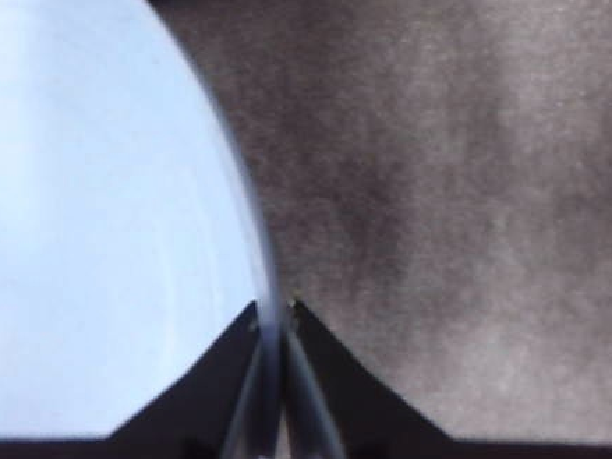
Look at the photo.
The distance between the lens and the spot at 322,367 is 10.0 centimeters.
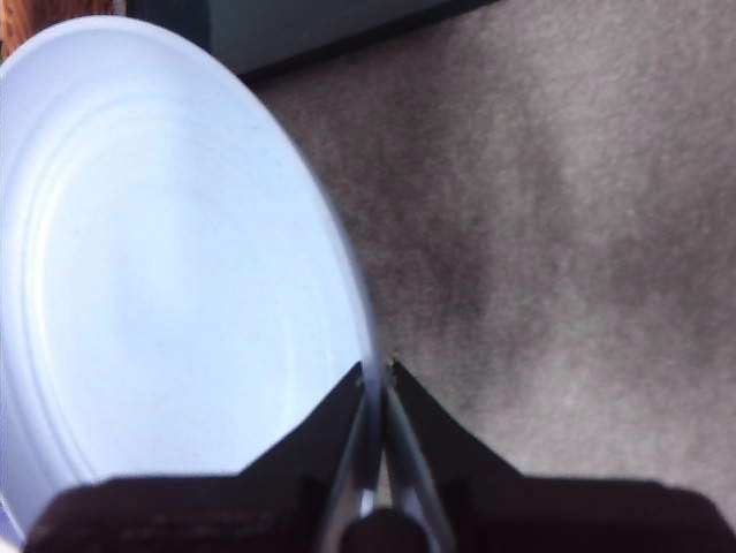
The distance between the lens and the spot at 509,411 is 17.1 centimeters.
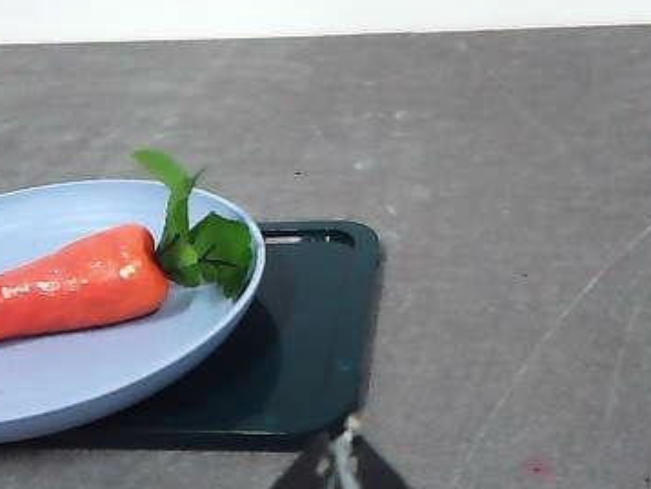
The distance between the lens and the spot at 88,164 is 53.7 centimeters.
